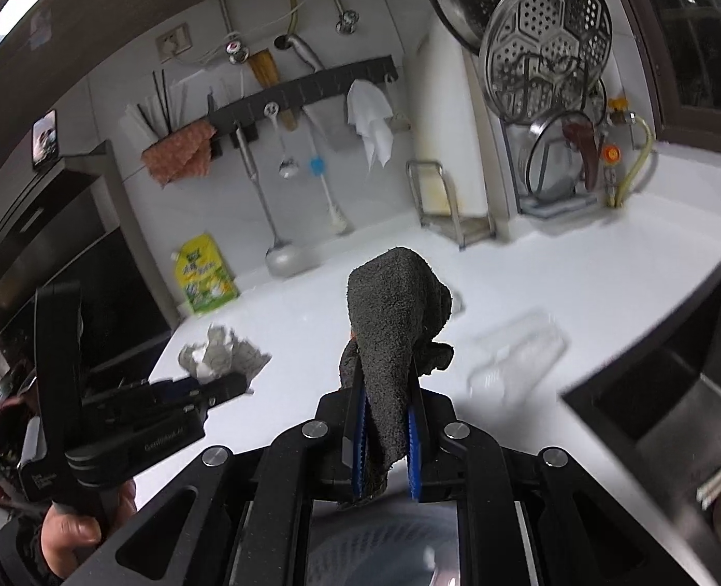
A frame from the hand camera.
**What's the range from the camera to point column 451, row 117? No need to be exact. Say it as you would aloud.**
Forty-six centimetres.

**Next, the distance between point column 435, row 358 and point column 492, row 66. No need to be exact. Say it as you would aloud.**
Forty-two centimetres.

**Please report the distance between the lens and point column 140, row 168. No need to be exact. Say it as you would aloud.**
Sixty centimetres.

